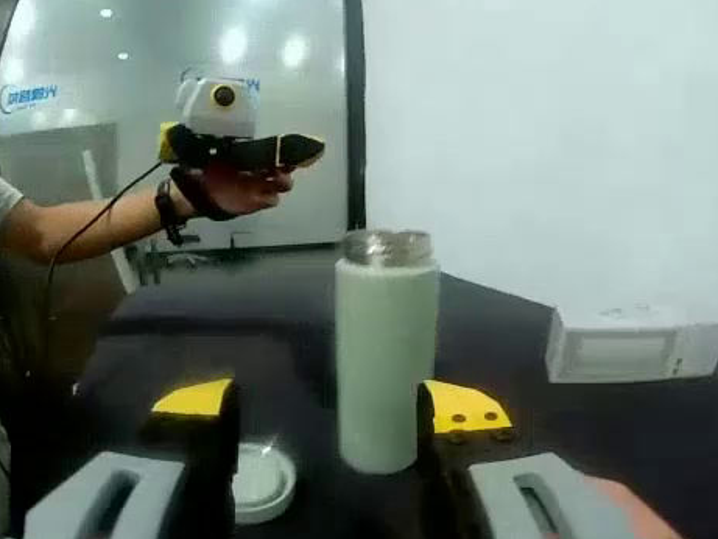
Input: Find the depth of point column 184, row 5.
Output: 64.4 cm, roughly.
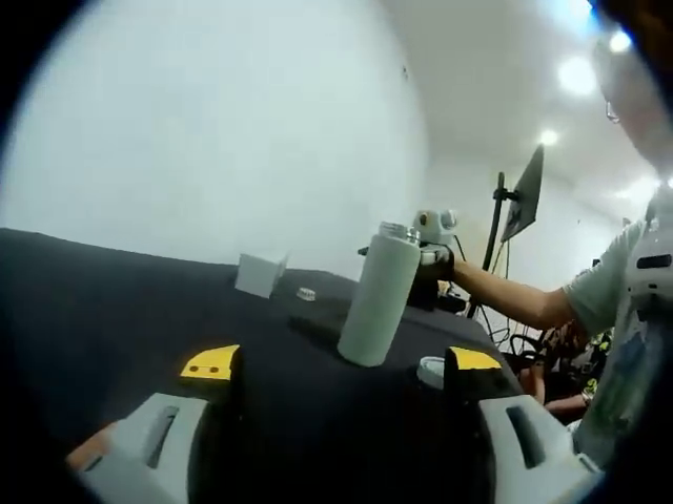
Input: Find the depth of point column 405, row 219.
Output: 191.1 cm, roughly.
